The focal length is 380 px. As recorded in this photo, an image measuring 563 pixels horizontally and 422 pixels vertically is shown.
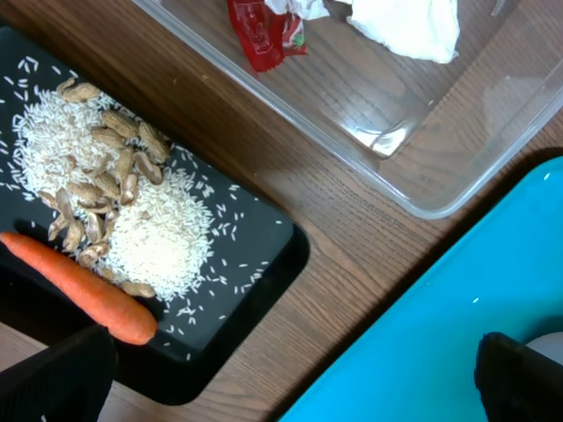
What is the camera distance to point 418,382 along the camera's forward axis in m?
0.350

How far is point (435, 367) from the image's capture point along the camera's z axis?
34.4cm

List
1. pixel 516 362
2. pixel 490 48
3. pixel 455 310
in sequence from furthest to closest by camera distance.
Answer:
pixel 455 310 > pixel 490 48 > pixel 516 362

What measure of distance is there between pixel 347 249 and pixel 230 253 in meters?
0.095

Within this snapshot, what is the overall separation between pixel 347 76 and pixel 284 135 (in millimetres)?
61

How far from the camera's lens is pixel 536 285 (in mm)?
318

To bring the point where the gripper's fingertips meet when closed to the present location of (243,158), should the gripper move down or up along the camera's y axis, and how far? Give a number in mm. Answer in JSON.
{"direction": "up", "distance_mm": 73}

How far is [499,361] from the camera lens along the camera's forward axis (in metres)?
0.084

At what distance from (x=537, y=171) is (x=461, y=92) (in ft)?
0.281

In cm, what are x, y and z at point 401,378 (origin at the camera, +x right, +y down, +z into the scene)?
(11.2, 15.5, 34.7)

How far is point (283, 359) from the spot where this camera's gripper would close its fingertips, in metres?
0.268

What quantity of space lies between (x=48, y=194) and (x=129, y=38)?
0.128m

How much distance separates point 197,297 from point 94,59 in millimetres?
193

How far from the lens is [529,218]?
0.299 m

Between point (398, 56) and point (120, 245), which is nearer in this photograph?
point (398, 56)

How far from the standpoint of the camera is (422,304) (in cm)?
32.2

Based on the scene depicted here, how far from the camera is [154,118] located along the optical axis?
0.278 metres

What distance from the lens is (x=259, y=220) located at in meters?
0.299

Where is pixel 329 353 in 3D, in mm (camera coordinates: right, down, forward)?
(43, 129, 343)

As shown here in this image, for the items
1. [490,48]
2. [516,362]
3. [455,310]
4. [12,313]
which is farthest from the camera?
[455,310]

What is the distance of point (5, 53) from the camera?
26.1 centimetres

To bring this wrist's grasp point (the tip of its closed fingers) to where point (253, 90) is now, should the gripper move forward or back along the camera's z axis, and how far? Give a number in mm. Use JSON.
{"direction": "forward", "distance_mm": 81}

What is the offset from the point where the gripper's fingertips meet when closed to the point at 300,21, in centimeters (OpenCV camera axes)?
(0.9, -15.2, 14.2)

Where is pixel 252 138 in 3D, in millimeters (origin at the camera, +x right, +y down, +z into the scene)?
(-21, -53, 283)

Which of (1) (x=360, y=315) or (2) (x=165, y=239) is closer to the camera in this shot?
(2) (x=165, y=239)

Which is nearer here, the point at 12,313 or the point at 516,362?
the point at 516,362

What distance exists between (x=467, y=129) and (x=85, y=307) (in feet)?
1.053
